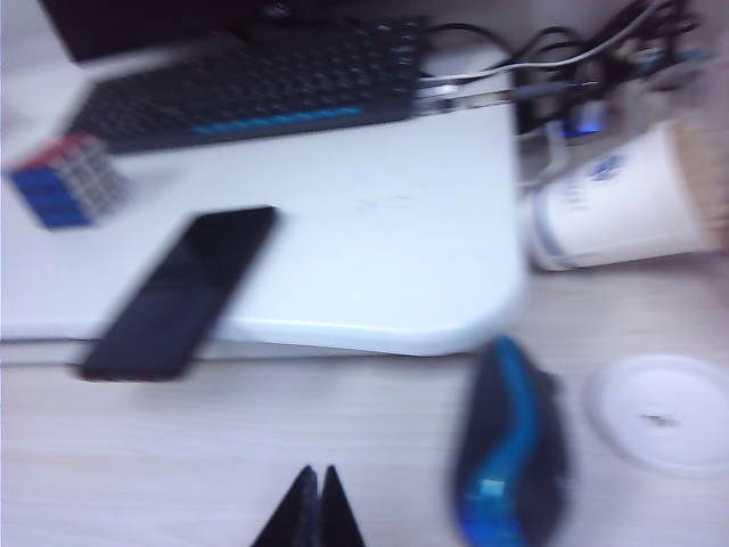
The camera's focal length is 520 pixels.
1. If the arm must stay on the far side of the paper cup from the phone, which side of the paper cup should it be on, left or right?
right
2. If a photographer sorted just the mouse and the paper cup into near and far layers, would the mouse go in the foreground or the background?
the foreground
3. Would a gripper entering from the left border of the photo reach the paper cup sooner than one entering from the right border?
no
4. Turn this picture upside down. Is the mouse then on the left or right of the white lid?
right
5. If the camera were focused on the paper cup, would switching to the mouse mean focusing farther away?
no
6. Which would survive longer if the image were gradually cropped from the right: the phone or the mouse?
the phone
